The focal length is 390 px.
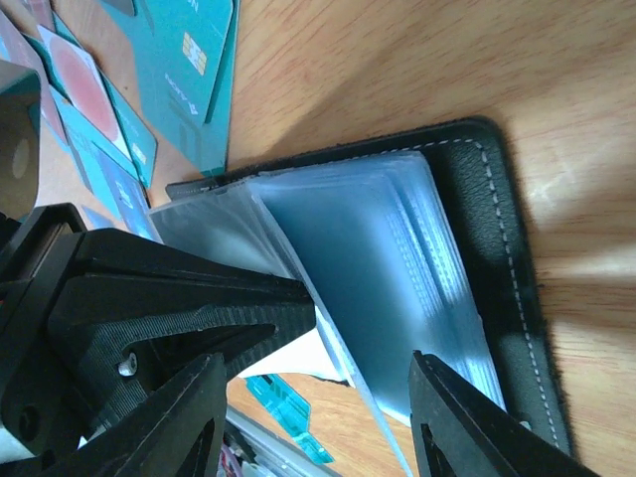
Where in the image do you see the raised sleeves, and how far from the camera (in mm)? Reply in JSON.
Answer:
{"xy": [378, 269], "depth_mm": 103}

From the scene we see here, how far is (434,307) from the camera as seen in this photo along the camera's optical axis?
9.7cm

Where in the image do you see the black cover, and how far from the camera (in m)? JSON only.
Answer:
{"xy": [507, 279], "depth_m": 0.085}

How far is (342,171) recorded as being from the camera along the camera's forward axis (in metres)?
0.094

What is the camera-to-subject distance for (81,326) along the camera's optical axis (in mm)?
104

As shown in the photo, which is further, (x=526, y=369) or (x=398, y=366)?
(x=398, y=366)

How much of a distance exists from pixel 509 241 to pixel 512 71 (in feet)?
0.110

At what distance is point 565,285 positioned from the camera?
0.261 ft

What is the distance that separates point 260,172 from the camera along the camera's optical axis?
13.0cm

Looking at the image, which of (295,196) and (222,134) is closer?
(295,196)

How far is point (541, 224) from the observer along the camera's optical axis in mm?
76

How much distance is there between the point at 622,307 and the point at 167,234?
16.9 centimetres

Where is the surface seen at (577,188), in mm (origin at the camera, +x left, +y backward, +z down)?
(-46, -68, -8)

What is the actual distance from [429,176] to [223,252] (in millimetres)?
104

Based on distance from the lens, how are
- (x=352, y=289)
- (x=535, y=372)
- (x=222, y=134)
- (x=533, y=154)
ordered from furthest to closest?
(x=222, y=134) → (x=352, y=289) → (x=535, y=372) → (x=533, y=154)

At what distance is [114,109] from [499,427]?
0.674ft

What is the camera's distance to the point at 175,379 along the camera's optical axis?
0.078 meters

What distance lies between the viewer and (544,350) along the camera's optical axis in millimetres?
89

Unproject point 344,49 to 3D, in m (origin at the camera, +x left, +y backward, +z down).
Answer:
(-0.006, -0.084, -0.040)
